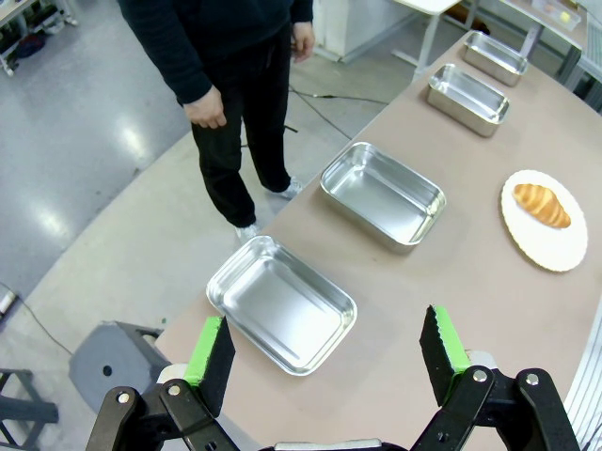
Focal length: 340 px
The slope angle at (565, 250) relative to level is 4 degrees.
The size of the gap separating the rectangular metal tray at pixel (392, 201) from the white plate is 136 mm.
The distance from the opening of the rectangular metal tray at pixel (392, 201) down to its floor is 54 mm.
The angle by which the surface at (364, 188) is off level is 1 degree.
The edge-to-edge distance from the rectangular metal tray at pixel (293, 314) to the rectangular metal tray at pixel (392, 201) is 99 mm.
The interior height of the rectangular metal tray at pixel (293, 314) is 55 mm.
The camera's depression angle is 63 degrees.
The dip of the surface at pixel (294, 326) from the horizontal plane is 2 degrees.
